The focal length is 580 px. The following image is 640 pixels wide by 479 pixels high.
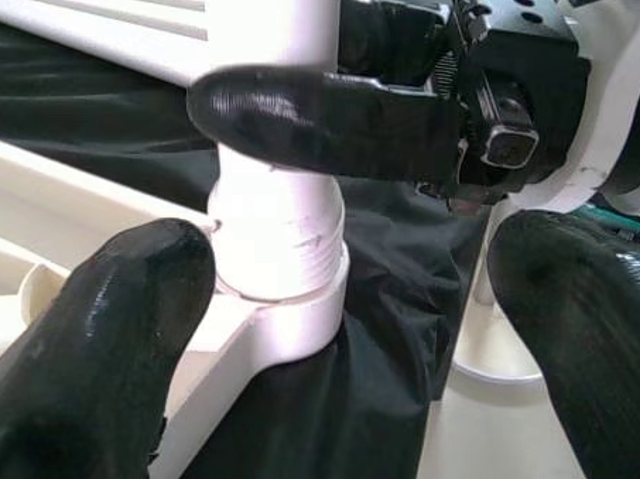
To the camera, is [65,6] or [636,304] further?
[65,6]

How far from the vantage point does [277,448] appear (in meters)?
0.194

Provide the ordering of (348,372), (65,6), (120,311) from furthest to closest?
1. (65,6)
2. (348,372)
3. (120,311)

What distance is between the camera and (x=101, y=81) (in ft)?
1.318

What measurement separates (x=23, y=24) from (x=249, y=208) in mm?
407

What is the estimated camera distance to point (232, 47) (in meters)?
0.146

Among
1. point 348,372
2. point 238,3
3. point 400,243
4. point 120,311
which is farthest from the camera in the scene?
point 400,243

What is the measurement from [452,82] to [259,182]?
65 mm

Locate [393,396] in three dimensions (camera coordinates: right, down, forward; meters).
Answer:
(0.028, 0.060, 0.221)

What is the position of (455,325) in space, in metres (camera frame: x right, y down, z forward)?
(0.062, 0.039, 0.265)

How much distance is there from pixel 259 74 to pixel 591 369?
0.101 meters

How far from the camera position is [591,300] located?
75 millimetres

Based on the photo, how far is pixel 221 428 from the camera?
7.79 inches

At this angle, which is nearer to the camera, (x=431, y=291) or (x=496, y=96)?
(x=496, y=96)

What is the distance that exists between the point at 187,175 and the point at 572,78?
21.0cm

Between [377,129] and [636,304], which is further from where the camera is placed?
[377,129]

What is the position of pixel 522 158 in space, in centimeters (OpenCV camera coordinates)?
(5.0, -2.0, 14.4)

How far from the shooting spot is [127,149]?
0.334 m

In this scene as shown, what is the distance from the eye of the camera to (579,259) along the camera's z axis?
78mm

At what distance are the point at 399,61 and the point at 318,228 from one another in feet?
0.199

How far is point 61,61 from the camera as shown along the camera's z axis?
16.92 inches

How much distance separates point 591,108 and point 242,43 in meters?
0.094

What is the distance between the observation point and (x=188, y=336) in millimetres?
93
